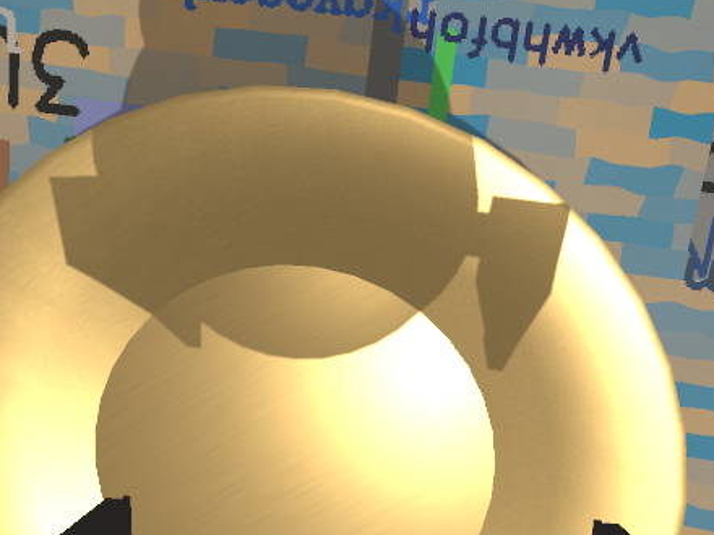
What's the 3D distance the plate at (301, 357) to the point at (520, 490)? A rough figure will do. Tell me briefly. -> 8 centimetres
What is the direct line distance between the point at (283, 376) and the point at (41, 336)? A rough figure will do. Tell me briefly. -> About 7 centimetres.
distance camera the plate at (301, 357)
A rough figure will do. Tell me briefly. -> 16 centimetres.
What's the distance from my viewpoint to the point at (41, 336)? A rough figure will do. Tell me briefly. -> Roughly 16 centimetres from the viewpoint.
Estimate depth: the point at (257, 269). A rough figure will do. Tell me briefly. -> Its depth is about 16 centimetres.
Camera-to-point at (124, 162) range? A rough figure will do. Tell me briefly. -> 14 centimetres.
